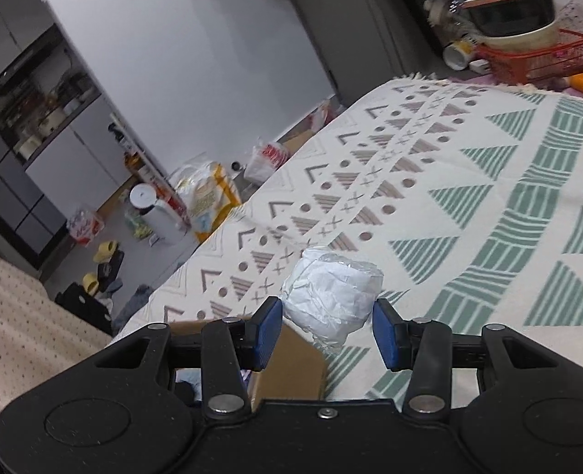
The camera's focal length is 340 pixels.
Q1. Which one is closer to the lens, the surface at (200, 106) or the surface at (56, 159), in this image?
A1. surface at (200, 106)

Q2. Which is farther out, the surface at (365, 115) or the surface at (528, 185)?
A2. surface at (365, 115)

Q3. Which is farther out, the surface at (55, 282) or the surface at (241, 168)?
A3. surface at (55, 282)

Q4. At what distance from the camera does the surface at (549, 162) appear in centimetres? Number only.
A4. 31

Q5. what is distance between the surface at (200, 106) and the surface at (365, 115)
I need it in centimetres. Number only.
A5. 95

